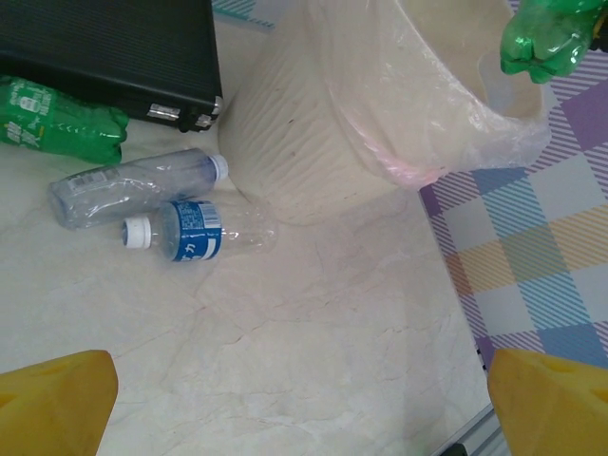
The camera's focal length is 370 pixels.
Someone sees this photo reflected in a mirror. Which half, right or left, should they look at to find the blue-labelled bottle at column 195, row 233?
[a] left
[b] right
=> b
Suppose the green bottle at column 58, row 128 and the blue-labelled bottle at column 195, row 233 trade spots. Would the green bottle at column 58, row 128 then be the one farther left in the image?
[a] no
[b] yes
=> a
